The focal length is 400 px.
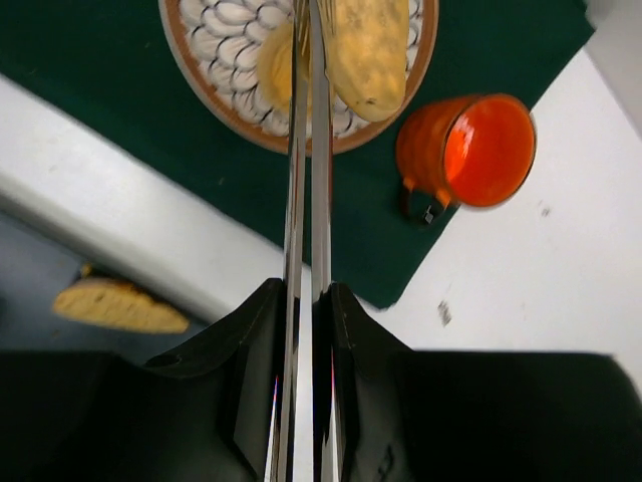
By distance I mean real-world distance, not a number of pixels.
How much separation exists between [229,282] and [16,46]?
0.230 m

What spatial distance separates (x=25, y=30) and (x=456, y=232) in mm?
403

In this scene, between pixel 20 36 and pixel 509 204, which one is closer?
pixel 20 36

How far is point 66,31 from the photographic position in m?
0.270

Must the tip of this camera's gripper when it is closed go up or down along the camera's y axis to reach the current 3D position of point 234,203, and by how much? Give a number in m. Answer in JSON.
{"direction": "up", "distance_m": 0.052}

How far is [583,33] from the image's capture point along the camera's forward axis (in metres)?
0.379

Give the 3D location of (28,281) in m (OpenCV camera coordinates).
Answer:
(-0.232, 0.029, 0.310)

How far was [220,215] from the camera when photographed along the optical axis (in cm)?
34.1

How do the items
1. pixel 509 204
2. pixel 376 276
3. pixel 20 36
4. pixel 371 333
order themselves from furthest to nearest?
pixel 509 204 → pixel 376 276 → pixel 20 36 → pixel 371 333

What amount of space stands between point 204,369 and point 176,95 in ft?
0.933

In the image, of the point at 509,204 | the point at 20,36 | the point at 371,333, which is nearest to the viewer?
the point at 371,333

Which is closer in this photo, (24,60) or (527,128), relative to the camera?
(24,60)

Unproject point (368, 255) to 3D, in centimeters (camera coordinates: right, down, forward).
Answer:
(4.6, 1.0, 38.3)

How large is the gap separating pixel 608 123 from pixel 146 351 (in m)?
0.547

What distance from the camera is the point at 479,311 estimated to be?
466mm

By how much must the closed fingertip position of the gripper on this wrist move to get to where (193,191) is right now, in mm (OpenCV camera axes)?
(-99, -60, 174)

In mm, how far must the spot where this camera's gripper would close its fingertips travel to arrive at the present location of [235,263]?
221

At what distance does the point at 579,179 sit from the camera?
45.5 cm

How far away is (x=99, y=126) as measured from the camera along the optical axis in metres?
0.291

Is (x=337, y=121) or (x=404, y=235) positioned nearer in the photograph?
(x=337, y=121)

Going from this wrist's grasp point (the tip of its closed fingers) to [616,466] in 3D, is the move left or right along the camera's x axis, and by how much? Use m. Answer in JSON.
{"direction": "right", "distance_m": 0.027}

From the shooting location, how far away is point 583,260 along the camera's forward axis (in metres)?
0.495

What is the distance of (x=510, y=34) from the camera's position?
364 mm

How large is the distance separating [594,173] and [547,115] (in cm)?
10.6

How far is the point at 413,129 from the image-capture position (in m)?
0.339

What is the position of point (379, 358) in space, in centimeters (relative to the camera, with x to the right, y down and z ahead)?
(1.1, 2.2, 7.6)

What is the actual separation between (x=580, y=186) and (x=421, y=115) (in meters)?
0.253
